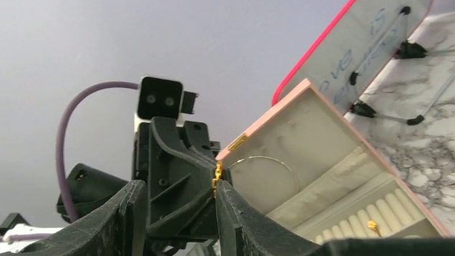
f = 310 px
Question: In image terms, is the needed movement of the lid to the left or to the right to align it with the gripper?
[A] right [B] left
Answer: B

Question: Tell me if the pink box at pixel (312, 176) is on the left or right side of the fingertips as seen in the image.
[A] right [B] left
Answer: A

